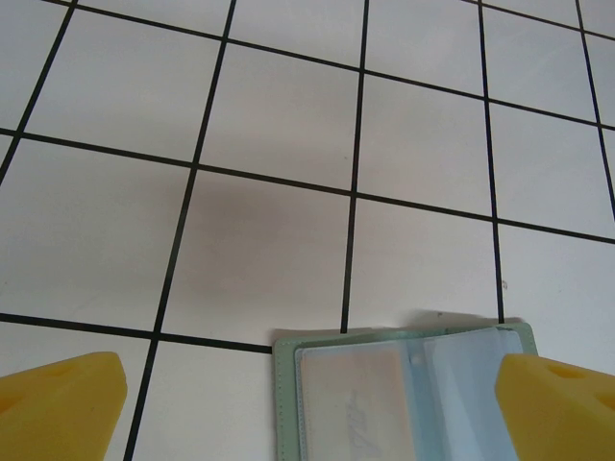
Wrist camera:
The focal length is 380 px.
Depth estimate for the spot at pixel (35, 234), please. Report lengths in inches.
7.9 inches from the camera.
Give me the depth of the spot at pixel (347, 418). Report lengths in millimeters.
Roughly 199 millimeters from the viewpoint.
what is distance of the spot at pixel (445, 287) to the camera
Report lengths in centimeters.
Around 23.3 centimeters.
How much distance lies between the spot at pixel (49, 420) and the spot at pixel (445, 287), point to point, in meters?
Best guess: 0.211 meters.
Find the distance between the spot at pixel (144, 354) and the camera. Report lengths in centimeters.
It's roughly 19.2 centimeters from the lens.
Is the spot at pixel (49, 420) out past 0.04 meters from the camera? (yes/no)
yes
